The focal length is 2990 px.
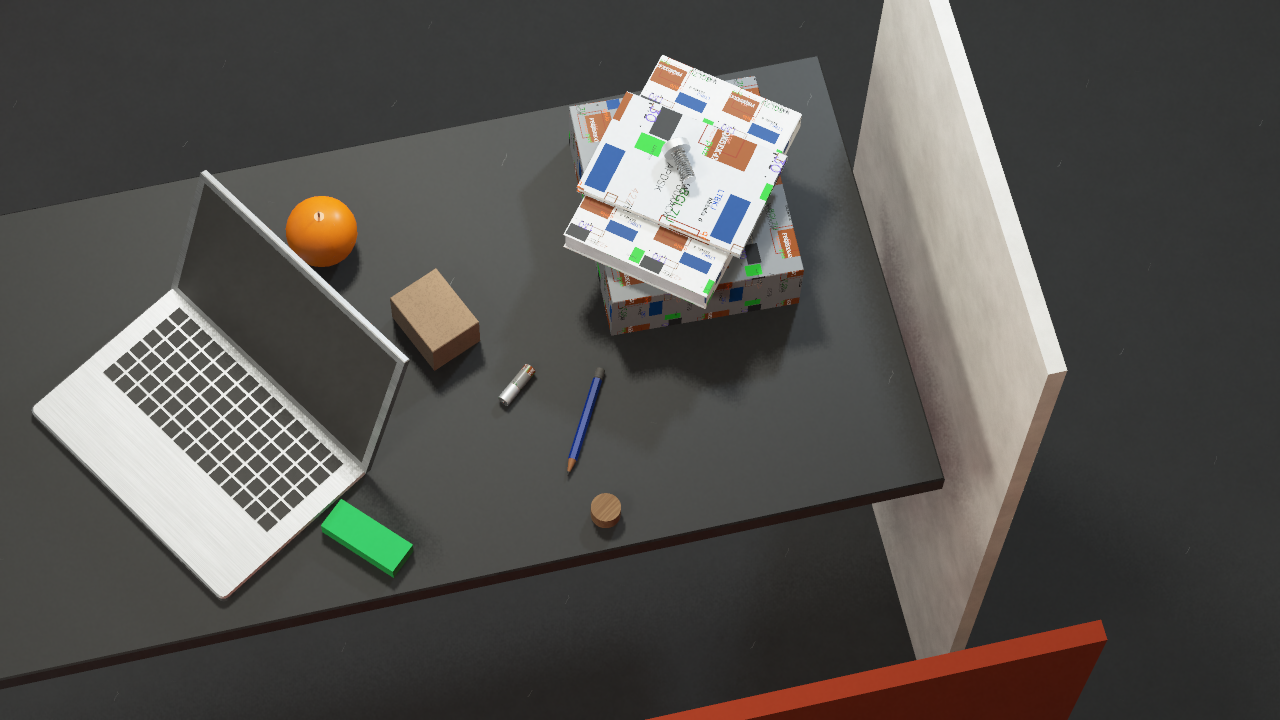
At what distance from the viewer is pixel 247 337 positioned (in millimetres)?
3245

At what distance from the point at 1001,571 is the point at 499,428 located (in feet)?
3.498

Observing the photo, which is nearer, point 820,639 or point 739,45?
point 820,639

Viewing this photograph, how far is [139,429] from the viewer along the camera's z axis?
3230mm

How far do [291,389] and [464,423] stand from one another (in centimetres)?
19.1

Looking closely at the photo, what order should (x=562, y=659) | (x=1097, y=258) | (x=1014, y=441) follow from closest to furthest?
(x=1014, y=441), (x=562, y=659), (x=1097, y=258)

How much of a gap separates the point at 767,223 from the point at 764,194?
0.140 feet

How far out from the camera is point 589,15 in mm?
4423

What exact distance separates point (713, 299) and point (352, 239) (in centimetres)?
40.3

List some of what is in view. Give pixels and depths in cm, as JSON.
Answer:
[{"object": "laptop", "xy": [231, 399], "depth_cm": 324.6}, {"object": "block", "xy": [367, 538], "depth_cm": 317.6}]

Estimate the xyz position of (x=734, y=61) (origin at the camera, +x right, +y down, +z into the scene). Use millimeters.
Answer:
(139, -438, 4396)

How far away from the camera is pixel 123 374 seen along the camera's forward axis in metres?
3.256

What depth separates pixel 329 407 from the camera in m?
3.202

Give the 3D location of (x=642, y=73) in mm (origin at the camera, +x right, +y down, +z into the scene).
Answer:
(4, -420, 4385)

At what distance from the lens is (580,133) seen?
331.0cm

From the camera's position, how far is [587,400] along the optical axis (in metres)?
3.259

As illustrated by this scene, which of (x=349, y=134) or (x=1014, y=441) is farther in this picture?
(x=349, y=134)

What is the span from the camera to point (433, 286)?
128.60 inches
